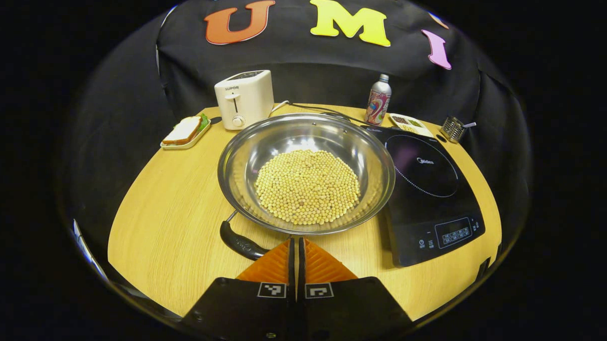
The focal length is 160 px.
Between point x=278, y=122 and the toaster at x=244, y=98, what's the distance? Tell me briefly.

roughly 5 inches

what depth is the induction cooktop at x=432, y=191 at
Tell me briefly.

Estimated at 8 inches.

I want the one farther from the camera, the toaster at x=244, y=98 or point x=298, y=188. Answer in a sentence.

That's the toaster at x=244, y=98.

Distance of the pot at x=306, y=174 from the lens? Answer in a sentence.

Its depth is about 11 inches.

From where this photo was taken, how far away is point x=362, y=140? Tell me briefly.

11 inches or so.

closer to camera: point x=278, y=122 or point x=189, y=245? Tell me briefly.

Point x=189, y=245, it seems.

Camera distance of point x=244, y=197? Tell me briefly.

Somewhere near 9 inches.

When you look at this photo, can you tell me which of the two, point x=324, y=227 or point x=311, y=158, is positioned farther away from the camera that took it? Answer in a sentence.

Point x=311, y=158 sits farther back.

